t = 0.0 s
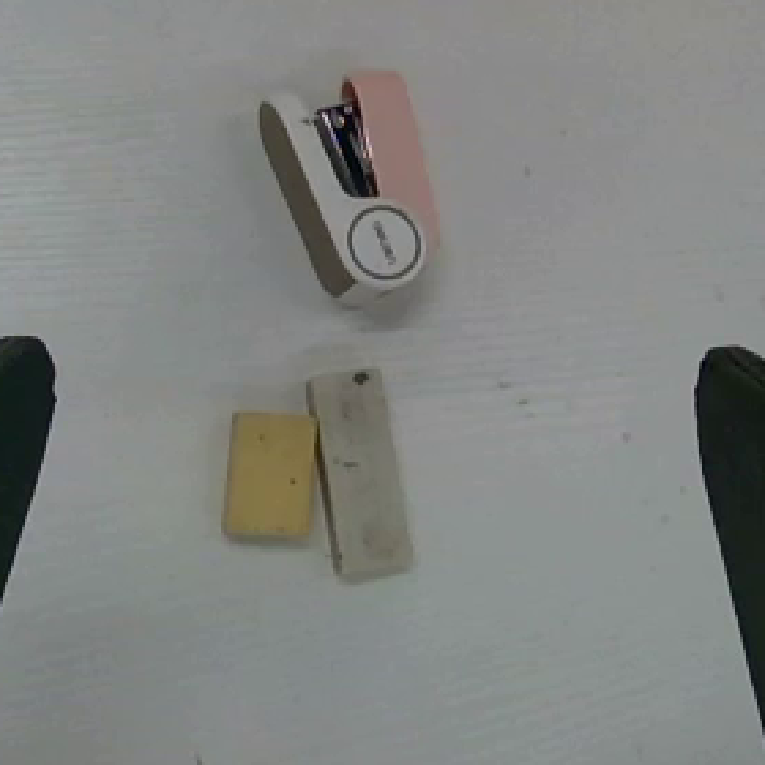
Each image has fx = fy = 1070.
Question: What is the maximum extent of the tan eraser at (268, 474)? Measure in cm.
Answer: Around 3.3 cm

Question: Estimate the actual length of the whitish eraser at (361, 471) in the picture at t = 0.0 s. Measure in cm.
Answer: Around 5.5 cm

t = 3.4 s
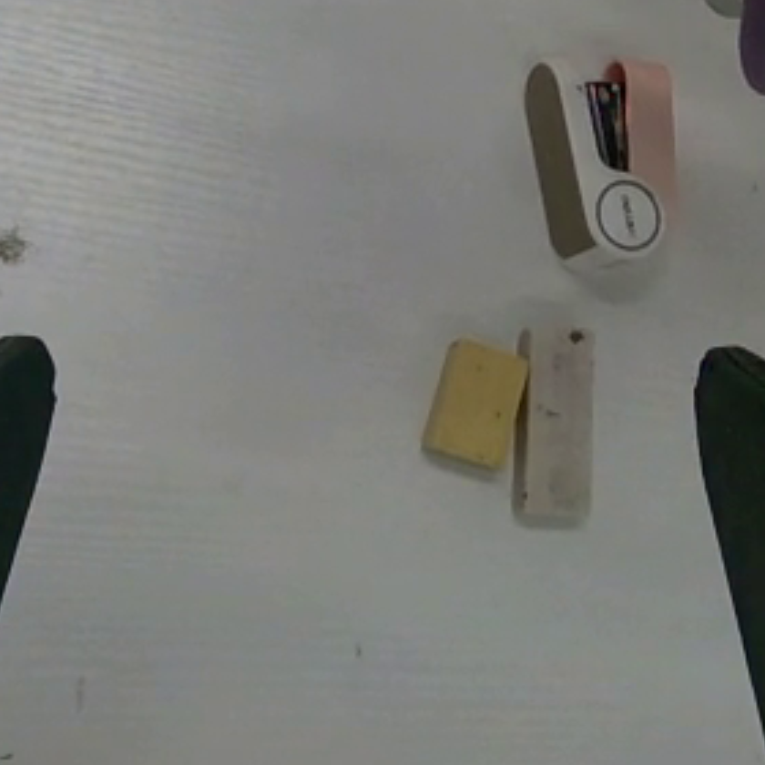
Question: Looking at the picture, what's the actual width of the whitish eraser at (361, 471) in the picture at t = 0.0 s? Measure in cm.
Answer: Around 2.1 cm

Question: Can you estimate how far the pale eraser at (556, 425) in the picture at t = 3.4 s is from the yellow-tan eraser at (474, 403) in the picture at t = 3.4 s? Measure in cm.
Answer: Around 2.5 cm

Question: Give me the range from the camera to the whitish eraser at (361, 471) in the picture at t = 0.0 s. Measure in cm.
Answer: Around 28.9 cm

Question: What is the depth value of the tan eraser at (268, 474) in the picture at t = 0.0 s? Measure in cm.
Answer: Around 28.1 cm

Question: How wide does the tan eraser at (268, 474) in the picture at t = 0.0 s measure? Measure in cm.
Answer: Around 2.3 cm

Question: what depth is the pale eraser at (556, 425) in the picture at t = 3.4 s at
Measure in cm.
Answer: Around 30.3 cm

